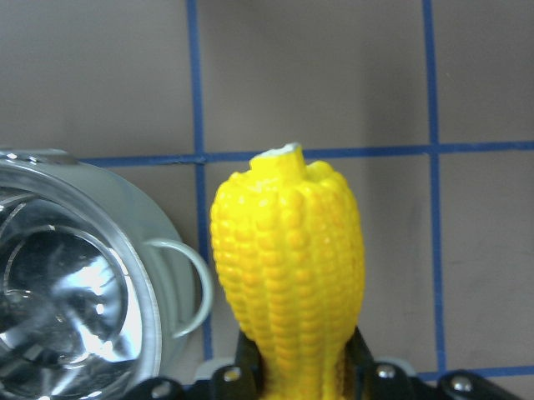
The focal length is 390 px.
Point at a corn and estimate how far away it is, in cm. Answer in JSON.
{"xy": [288, 243], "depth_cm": 12.2}
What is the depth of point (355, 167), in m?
0.40
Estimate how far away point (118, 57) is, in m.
0.39
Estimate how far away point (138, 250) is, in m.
0.26
